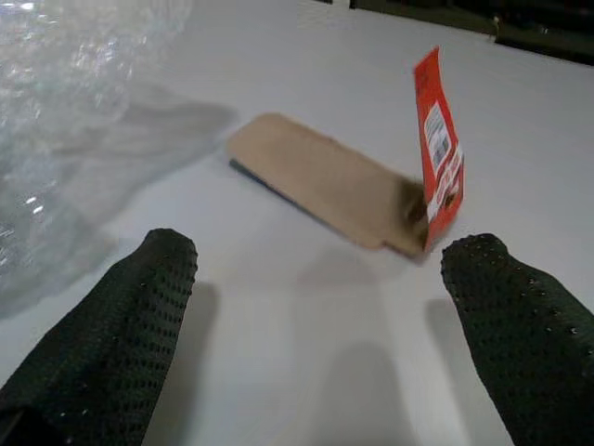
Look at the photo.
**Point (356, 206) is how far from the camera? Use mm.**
Estimated at 160 mm.

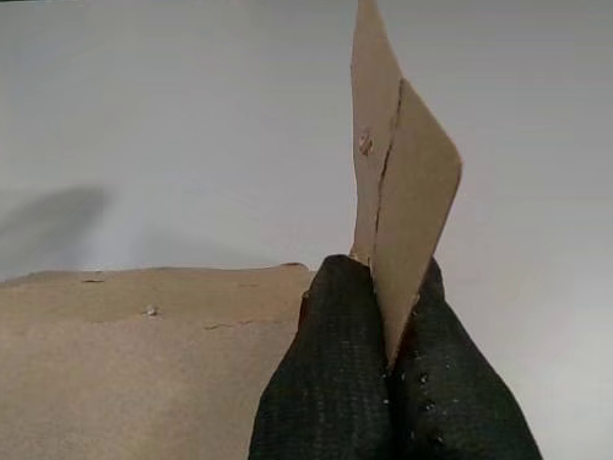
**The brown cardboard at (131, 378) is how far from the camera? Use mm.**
Estimated at 118 mm.

